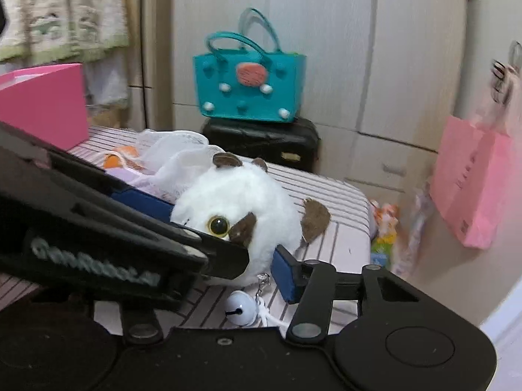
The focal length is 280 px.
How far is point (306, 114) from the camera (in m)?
0.912
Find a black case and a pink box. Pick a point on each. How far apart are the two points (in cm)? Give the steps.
Black case: pixel (291, 145), depth ≈ 75.8 cm
Pink box: pixel (41, 102), depth ≈ 26.3 cm
Gap in the image plane ≈ 40.3 cm
Depth gap = 75.8 − 26.3 = 49.5 cm
Total distance = √(gap in the image plane² + depth gap²) = √(40.3² + 49.5²) = 63.8 cm
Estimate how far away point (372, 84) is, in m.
0.777
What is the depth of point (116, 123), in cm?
117.1
